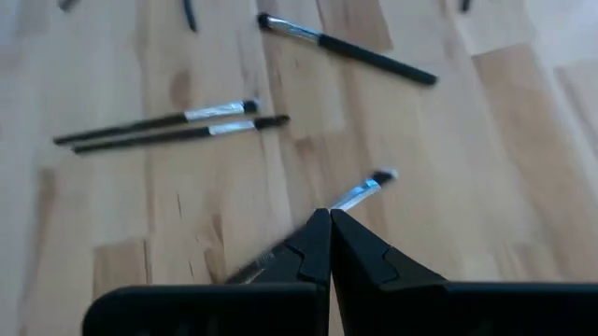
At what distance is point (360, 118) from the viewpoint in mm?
194

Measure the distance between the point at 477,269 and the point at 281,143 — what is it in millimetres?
133

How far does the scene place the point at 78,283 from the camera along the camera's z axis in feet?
0.629

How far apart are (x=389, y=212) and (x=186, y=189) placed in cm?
12.8

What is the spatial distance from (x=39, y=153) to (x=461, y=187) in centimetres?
29.0

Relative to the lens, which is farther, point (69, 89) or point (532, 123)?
point (69, 89)

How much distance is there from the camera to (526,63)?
0.188 meters

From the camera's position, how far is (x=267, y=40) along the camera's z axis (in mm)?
221

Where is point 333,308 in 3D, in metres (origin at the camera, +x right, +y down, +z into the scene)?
(0.016, 0.076, 0.166)

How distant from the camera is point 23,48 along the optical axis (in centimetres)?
25.3

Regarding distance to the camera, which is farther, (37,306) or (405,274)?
(37,306)

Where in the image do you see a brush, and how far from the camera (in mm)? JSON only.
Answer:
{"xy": [363, 192], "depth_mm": 180}

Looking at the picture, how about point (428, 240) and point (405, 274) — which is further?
point (428, 240)

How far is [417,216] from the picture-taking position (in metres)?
0.173

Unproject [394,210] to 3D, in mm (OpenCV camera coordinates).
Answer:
(52, 24, 176)

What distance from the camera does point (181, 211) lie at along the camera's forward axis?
195 millimetres

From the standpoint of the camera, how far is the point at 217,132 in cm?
20.5

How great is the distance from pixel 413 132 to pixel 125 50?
0.737ft
